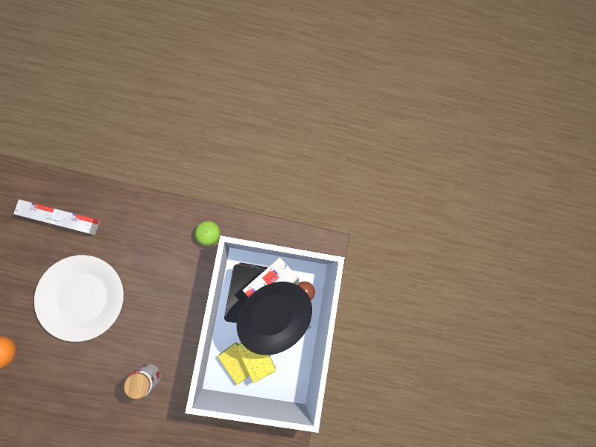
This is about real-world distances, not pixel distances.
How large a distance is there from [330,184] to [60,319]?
4.405 ft

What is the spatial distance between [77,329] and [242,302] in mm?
436

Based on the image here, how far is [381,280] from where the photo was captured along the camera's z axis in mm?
2024

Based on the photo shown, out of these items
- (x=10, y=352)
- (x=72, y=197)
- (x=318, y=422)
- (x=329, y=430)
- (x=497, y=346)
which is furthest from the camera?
(x=497, y=346)

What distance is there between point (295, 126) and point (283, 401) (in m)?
1.394

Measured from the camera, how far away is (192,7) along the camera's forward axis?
212.8 cm

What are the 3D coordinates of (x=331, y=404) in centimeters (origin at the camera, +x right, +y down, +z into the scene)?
(15.8, 84.1, 192.2)

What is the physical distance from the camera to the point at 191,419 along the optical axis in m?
1.067

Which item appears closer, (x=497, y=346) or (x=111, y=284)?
(x=111, y=284)

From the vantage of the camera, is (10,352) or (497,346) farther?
(497,346)

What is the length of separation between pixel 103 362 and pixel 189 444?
0.307 metres

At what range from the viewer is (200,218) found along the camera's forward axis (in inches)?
44.90

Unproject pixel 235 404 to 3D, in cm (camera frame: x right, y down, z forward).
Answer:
(-15.2, 43.5, 99.4)

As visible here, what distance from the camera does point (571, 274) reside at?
2.119 metres

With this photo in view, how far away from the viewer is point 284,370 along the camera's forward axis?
110.3 centimetres

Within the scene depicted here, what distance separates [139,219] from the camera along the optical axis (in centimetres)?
112.5

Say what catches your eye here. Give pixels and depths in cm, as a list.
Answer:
- plate (274, 318): 97.9 cm
- sponge (234, 363): 106.8 cm
- jar (141, 381): 96.7 cm

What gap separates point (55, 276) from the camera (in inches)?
42.23
